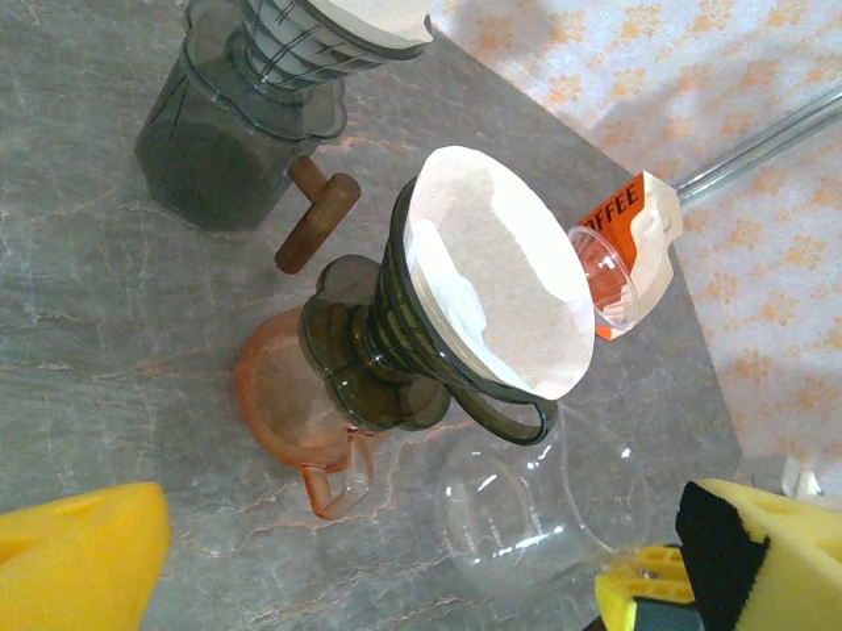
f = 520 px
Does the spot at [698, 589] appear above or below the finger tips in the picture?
below

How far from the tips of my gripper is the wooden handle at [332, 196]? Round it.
0.23 metres

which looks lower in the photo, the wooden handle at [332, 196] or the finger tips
the finger tips

